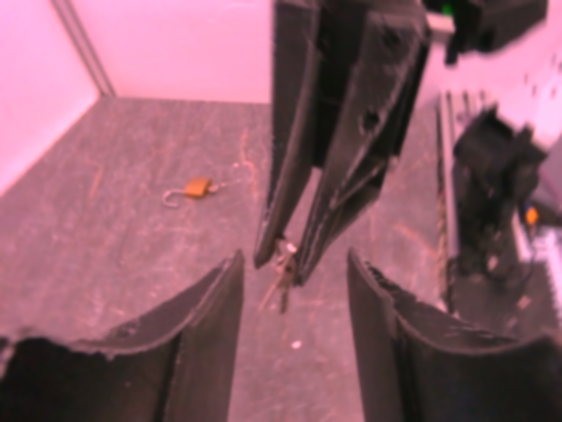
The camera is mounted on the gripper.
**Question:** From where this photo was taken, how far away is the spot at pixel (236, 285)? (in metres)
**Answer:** I'd say 0.125 m.

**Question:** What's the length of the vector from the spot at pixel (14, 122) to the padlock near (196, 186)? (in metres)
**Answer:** I get 0.379 m.

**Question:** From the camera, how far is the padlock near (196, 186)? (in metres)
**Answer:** Maybe 0.594 m.

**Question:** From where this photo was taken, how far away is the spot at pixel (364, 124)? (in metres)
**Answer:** 0.167 m from the camera.

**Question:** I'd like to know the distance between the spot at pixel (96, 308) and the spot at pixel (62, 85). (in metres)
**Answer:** Best guess: 0.528 m.

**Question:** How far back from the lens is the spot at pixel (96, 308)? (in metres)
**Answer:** Looks like 0.478 m.

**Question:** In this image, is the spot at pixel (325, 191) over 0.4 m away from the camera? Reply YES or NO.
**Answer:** NO

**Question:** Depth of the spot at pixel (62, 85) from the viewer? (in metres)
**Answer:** The camera is 0.784 m from the spot at pixel (62, 85).

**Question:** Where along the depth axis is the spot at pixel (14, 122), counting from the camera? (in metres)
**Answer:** Around 0.697 m.

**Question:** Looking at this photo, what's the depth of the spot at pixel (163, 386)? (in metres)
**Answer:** It's about 0.061 m away.

